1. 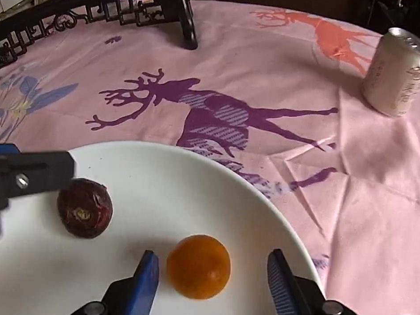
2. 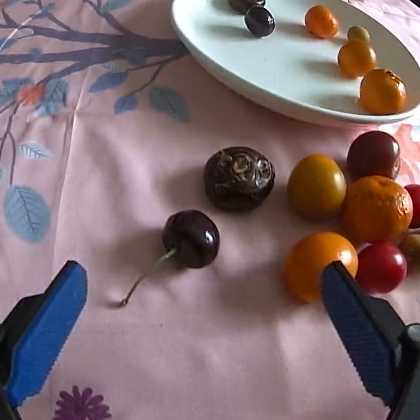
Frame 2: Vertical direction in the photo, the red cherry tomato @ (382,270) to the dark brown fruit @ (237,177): up.
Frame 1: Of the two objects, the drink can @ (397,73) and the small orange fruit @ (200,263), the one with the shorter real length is the small orange fruit.
